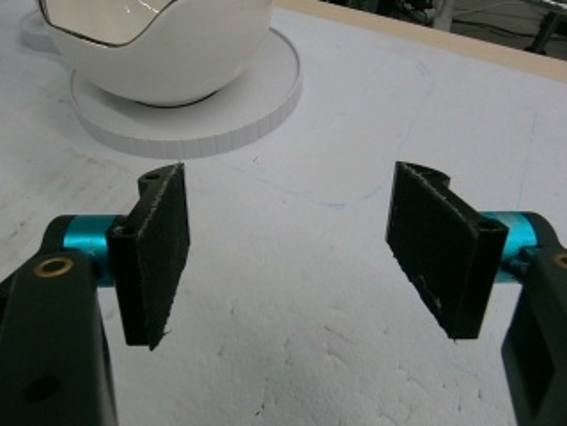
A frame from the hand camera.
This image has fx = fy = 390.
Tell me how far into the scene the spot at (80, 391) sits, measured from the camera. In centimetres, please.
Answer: ~4.6 centimetres
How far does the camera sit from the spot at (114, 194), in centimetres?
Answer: ~21.6 centimetres
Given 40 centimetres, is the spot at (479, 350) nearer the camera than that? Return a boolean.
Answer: true
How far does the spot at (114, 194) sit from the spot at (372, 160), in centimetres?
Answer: ~15.7 centimetres
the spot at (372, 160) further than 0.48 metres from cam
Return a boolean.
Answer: false
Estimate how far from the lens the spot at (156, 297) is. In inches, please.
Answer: ~3.3 inches
